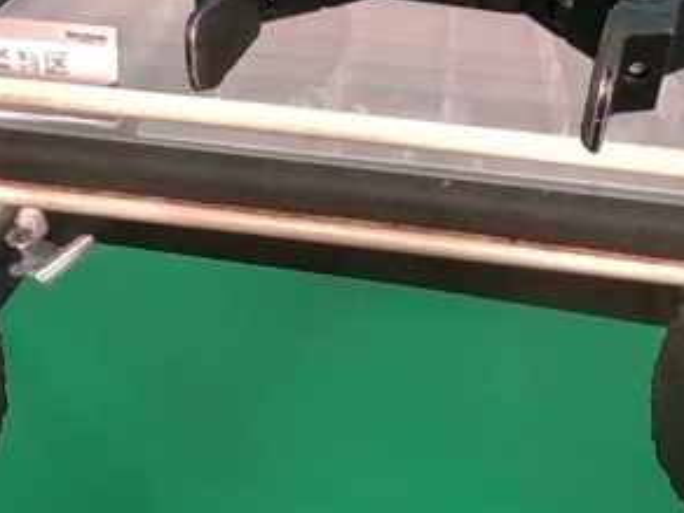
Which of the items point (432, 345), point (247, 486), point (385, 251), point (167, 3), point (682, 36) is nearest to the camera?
point (682, 36)

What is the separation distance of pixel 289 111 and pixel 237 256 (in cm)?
16.7

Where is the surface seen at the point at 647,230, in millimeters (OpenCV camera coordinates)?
(294, -24, 1006)

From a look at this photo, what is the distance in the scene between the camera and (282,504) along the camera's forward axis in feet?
2.032

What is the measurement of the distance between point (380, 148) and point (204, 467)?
1.698 ft

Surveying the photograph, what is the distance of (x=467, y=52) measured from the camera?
4.173ft

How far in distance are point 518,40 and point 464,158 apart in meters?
0.325

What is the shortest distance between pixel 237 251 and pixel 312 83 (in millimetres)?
228

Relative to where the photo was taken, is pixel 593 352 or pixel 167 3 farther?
pixel 167 3

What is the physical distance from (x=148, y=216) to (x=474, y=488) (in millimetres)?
524

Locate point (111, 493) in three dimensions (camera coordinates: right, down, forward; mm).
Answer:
(-141, 145, 612)

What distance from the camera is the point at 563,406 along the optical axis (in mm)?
720

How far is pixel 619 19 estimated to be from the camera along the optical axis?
0.277 m

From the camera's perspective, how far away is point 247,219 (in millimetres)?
1036

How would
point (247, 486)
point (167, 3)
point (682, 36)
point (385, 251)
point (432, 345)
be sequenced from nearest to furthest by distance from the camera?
point (682, 36) < point (247, 486) < point (432, 345) < point (385, 251) < point (167, 3)

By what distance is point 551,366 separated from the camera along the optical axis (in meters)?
0.757

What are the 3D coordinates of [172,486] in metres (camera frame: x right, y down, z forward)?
(-0.106, 0.142, 0.622)

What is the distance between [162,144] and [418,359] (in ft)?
1.439

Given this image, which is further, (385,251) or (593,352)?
(385,251)

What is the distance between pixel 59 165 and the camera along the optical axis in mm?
1060

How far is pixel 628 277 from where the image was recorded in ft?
3.352

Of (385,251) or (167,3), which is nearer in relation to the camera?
(385,251)

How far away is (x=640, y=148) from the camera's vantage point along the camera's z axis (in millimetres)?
974
